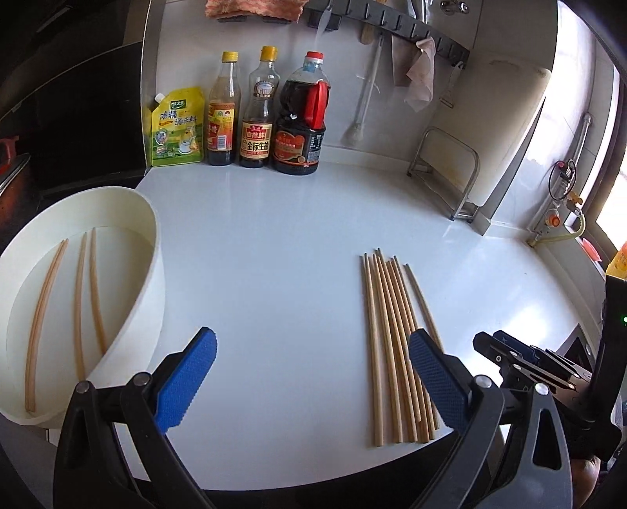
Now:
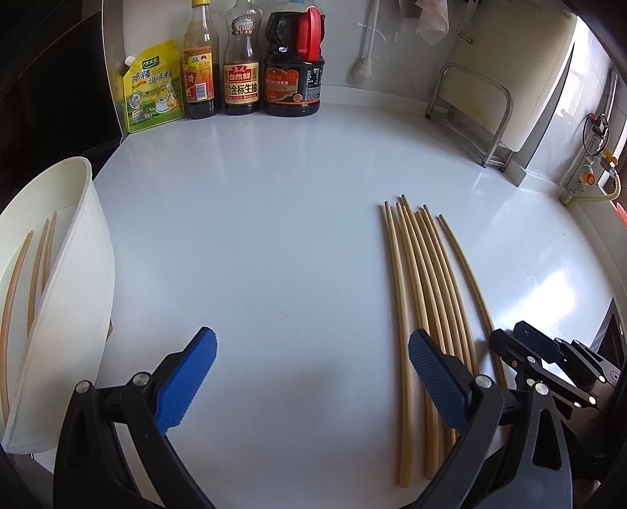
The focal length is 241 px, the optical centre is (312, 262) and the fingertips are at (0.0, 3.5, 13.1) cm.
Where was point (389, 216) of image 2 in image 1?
[367, 265]
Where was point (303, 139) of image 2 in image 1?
[303, 195]
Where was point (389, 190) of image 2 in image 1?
[368, 243]
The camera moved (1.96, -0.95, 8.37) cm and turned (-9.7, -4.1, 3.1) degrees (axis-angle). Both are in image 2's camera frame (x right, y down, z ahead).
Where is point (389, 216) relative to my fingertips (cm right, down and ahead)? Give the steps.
Match in image 1: (367, 265)
Lens distortion: small
Without the rotation = (367, 265) rotated by (9.7, 4.1, -3.1) degrees = (385, 220)
Parallax in x = 385 - 389 = -4 px, too small to triangulate
Depth by eye ≈ 21.6 cm
Right of the camera ≈ 7.3 cm
Down from the camera ≈ -4.4 cm
From the fingertips = (right, down, depth) - fingertips = (7.3, -4.4, 21.6) - (0.0, 3.5, 13.1) = (7.3, -7.9, 8.5) cm
Between the fingers? no
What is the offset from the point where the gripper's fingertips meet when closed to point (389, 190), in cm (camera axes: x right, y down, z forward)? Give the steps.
Match in image 1: (368, 243)
Lens distortion: small
Without the rotation = (368, 243) rotated by (9.7, 4.1, -3.1) degrees = (386, 196)
Parallax in y = 196 - 190 = 6 px, too small to triangulate
Depth by eye ≈ 24.8 cm
Right of the camera ≈ 8.5 cm
Down from the camera ≈ -8.0 cm
From the fingertips = (right, down, depth) - fingertips = (8.5, -8.0, 24.8) - (0.0, 3.5, 13.1) = (8.5, -11.5, 11.7) cm
Between the fingers? no
